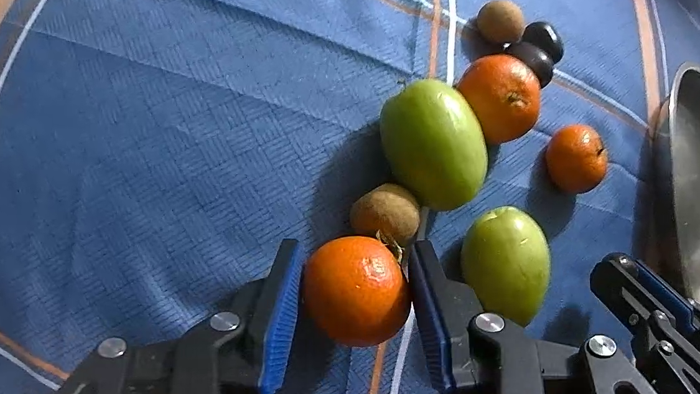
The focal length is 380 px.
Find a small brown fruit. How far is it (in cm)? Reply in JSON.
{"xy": [384, 213], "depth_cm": 13.2}
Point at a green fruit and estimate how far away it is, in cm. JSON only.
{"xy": [505, 264], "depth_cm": 13.3}
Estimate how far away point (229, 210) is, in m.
0.137
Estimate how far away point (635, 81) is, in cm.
23.5
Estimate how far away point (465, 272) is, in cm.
14.5
